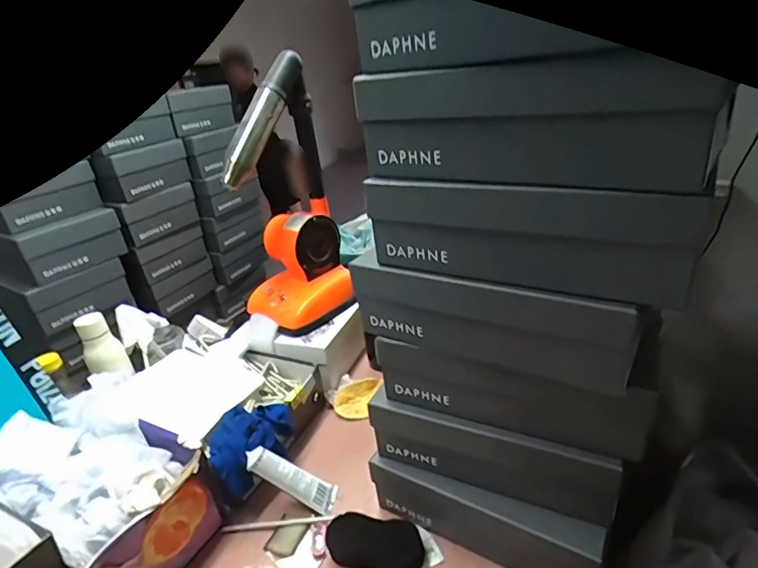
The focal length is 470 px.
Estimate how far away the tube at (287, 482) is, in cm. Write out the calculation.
Endpoints: (246, 456), (334, 503)
True size ≈ 14.8 cm
Size in pixels = √((334 - 246)² + (503 - 456)²) = 100 px
Depth = focal length × true size / size in pixels = 470 × 14.8 / 100 = 69.6 cm
